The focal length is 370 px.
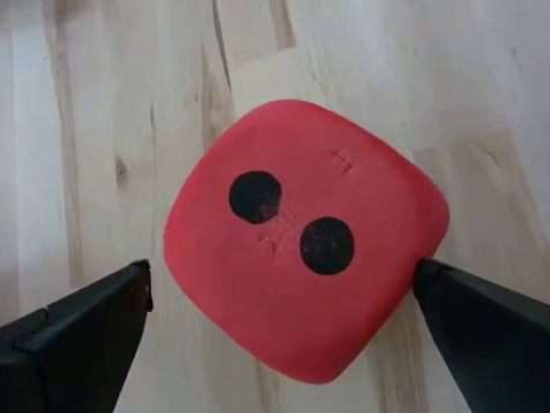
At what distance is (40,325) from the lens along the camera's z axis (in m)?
0.063

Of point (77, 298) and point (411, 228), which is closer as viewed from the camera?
point (77, 298)

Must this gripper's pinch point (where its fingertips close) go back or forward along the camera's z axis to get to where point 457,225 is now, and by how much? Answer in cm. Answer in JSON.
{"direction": "forward", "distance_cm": 6.7}

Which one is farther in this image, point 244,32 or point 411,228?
point 244,32

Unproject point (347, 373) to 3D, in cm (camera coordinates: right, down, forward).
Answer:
(3.5, 8.0, 17.9)

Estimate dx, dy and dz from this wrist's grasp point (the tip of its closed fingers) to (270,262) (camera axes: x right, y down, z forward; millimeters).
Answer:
(-5, -3, 5)

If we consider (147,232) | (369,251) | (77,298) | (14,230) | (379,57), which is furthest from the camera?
(14,230)

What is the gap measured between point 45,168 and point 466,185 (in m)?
0.266

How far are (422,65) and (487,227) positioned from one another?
3.41 inches

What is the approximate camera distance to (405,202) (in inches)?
4.43

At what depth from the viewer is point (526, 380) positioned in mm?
73

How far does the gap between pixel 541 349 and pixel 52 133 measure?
0.293 m

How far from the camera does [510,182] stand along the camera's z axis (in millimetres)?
174

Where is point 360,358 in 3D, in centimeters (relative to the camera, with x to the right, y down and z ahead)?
(4.0, 7.3, 17.9)

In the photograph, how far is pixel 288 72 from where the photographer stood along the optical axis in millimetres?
214

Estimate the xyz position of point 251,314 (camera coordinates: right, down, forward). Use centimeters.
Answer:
(-0.8, 3.4, 11.5)

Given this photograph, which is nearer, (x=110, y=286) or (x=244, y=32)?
(x=110, y=286)

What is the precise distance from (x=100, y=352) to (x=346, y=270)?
0.227 ft

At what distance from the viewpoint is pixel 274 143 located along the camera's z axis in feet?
0.395

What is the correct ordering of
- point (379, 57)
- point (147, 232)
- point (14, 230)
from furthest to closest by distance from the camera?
point (14, 230) → point (147, 232) → point (379, 57)

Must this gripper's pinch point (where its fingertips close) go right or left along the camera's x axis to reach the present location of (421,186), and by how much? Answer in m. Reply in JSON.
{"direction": "right", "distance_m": 0.040}

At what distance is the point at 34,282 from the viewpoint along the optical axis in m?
0.240

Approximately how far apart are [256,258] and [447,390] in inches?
4.60

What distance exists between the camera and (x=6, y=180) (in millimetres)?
263

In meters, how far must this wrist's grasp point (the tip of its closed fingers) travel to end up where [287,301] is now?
0.009

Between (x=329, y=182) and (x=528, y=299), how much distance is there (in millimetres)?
58

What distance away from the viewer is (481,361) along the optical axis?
0.084m
